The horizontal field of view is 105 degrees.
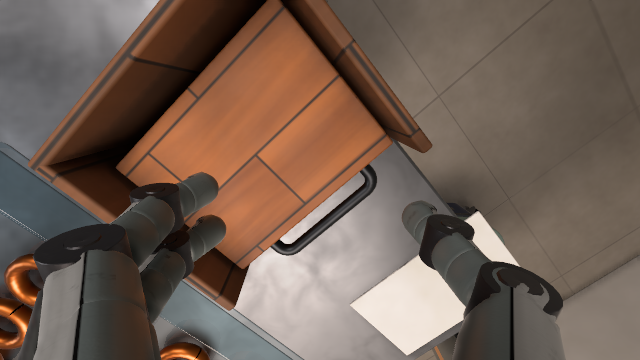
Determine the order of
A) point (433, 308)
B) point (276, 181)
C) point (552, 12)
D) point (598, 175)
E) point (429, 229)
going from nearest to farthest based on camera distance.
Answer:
1. point (429, 229)
2. point (276, 181)
3. point (433, 308)
4. point (552, 12)
5. point (598, 175)

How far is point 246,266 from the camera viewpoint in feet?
0.66

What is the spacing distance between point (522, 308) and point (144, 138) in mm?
205

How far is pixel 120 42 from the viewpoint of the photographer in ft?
0.66

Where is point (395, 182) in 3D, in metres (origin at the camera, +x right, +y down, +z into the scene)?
(0.076, 0.003, 0.251)

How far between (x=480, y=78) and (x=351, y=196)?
3.463 feet

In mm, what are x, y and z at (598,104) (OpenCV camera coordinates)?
(1148, -311, 1022)

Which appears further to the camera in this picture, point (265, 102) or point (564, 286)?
point (564, 286)

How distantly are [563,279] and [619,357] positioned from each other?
13.32 inches

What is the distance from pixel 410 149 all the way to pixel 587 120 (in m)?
0.75

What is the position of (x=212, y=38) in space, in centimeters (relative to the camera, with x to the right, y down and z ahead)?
(-7.4, -9.7, 17.0)

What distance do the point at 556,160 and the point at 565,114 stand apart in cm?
19.8

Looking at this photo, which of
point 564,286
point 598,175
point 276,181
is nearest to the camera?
point 276,181

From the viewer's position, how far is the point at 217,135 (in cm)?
16.6

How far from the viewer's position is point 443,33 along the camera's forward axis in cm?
91.1

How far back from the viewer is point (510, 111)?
101.4cm

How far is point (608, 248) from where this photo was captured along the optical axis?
126.0cm

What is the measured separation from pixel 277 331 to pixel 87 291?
0.31 metres

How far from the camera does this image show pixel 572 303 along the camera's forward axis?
4.327ft

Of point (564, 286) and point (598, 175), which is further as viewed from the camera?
point (564, 286)

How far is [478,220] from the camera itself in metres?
0.27

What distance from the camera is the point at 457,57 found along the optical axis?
939 millimetres

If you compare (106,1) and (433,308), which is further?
(433,308)
